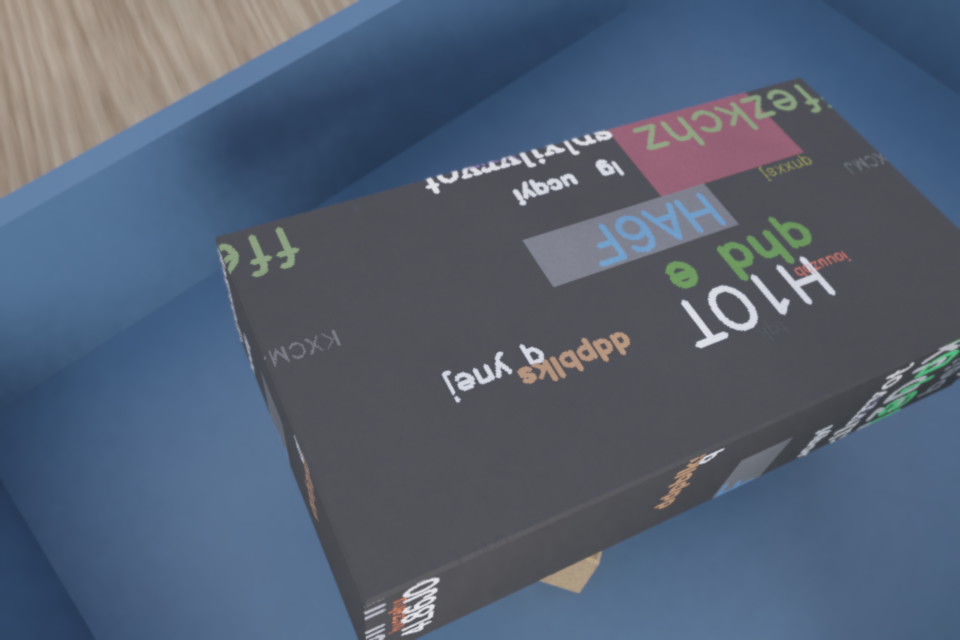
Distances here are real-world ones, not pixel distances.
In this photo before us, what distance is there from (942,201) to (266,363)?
0.911 ft

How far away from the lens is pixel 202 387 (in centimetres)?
28.3

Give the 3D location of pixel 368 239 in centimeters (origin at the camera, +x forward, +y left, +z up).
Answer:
(19.3, 2.6, 1.9)

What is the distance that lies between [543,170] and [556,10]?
0.491 ft

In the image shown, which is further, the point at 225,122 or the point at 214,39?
the point at 214,39

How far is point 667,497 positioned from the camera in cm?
18.3

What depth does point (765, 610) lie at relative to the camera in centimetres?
25.1

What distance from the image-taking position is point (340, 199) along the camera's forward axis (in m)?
0.320

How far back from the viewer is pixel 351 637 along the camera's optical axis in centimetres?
24.6

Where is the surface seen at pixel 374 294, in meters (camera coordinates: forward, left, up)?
(0.184, 0.024, 0.006)

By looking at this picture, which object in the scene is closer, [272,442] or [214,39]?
[272,442]

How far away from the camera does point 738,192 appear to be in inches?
8.47

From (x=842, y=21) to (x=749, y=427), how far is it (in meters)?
0.272

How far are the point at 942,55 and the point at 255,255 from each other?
0.306 meters

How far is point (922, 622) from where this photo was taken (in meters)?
0.250

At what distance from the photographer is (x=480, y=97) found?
34.1 cm
